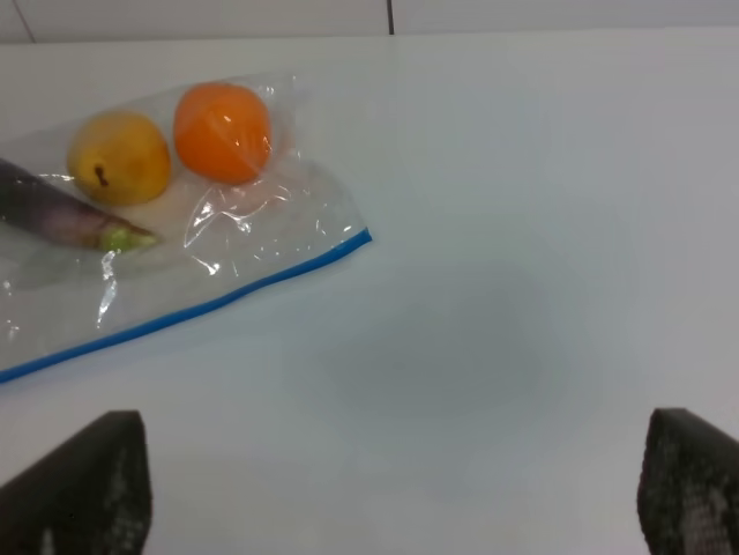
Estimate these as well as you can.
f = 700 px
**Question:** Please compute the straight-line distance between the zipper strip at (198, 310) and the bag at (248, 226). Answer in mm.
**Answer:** 79 mm

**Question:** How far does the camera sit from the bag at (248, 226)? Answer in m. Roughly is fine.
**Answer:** 0.51 m

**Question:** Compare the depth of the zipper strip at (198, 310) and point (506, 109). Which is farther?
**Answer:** point (506, 109)

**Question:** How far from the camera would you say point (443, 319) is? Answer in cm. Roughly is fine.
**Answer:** 45 cm

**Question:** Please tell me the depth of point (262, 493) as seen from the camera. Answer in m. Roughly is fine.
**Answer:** 0.39 m

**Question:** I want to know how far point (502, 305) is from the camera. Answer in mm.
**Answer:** 454 mm

